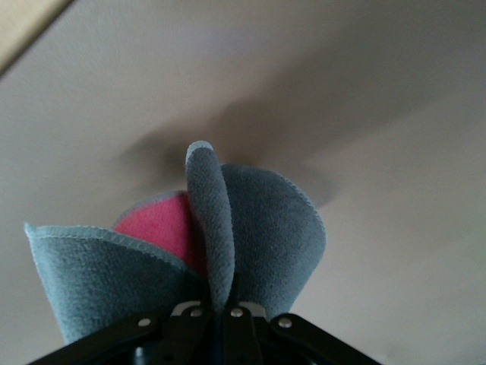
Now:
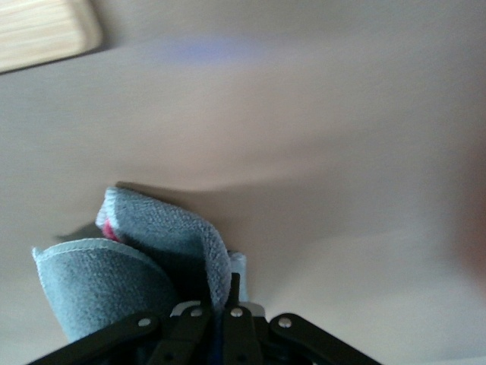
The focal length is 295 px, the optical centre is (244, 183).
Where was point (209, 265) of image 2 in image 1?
moved
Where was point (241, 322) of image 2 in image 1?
on the gripper
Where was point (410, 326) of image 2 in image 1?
out of view
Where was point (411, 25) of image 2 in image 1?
out of view
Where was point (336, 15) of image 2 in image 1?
out of view
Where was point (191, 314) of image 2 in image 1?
on the gripper
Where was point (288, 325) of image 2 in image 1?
on the gripper
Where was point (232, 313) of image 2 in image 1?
on the gripper
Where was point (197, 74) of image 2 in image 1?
out of view
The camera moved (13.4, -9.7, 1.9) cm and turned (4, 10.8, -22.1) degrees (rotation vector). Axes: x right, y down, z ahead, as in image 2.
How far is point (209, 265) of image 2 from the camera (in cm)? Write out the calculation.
In image 1: it moved, so can't triangulate
Estimated depth ≈ 13.4 cm
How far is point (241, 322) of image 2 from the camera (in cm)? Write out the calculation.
In image 1: it moves with the camera, so can't triangulate
Estimated depth ≈ 11.2 cm
